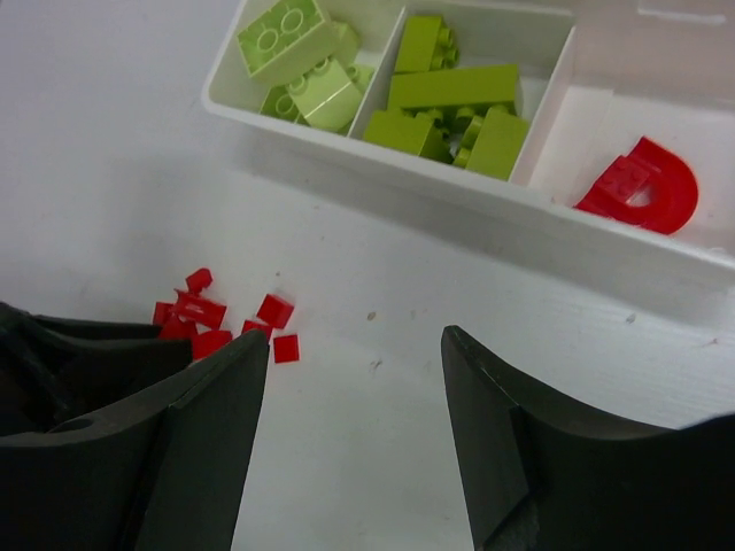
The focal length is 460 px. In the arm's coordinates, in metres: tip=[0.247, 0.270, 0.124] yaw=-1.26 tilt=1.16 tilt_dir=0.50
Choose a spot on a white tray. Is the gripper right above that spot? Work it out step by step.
White tray: pixel (616, 71)
Going straight down, the gripper lands at: (437, 357)
Error right in the image ≈ 0.099 m
Error up in the image ≈ 0.130 m
Image right, in the arm's axes = (cos(yaw), sin(yaw)) = (cos(-1.26), sin(-1.26)) = (0.306, -0.952)
Image up, in the arm's axes = (-sin(yaw), cos(yaw)) = (0.952, 0.306)
Move = error right · image right + error up · image up = 0.099 · (0.306, -0.952) + 0.130 · (0.952, 0.306) = (0.154, -0.054) m
Target = tip + move = (0.247, 0.270) + (0.154, -0.054) = (0.401, 0.216) m
Length of the move = √(0.154² + (-0.054)²) = 0.163 m
Lined up (within 0.02 m)? 0.163 ≥ 0.02, so no
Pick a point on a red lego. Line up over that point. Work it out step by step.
Red lego: pixel (277, 310)
Going straight down, the gripper lands at: (437, 357)
Error right in the image ≈ -0.093 m
Error up in the image ≈ 0.030 m
Image right, in the arm's axes = (cos(yaw), sin(yaw)) = (cos(-1.26), sin(-1.26)) = (0.306, -0.952)
Image up, in the arm's axes = (-sin(yaw), cos(yaw)) = (0.952, 0.306)
Move = error right · image right + error up · image up = -0.093 · (0.306, -0.952) + 0.030 · (0.952, 0.306) = (0.000, 0.098) m
Target = tip + move = (0.247, 0.270) + (0.000, 0.098) = (0.247, 0.368) m
Length of the move = √(0.000² + 0.098²) = 0.098 m
Already lined up (within 0.02 m)? 0.098 ≥ 0.02, so no
